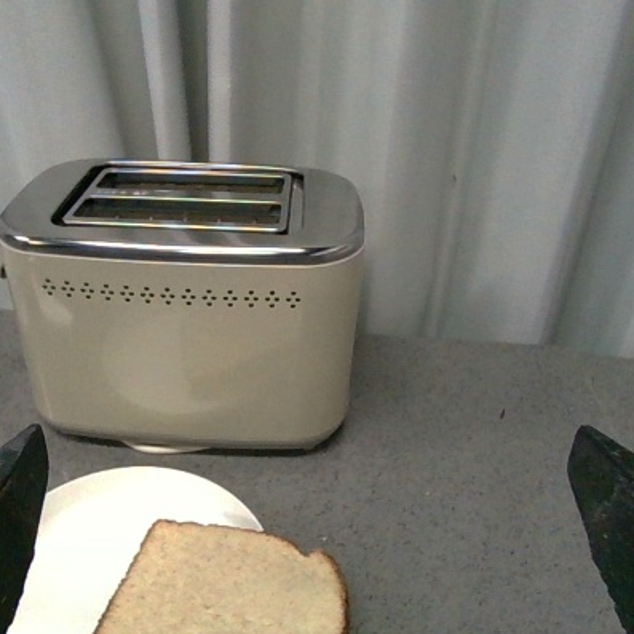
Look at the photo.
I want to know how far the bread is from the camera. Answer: Roughly 35.9 cm from the viewpoint.
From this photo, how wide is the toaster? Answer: Approximately 23.6 cm.
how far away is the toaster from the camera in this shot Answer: The camera is 40.9 cm from the toaster.
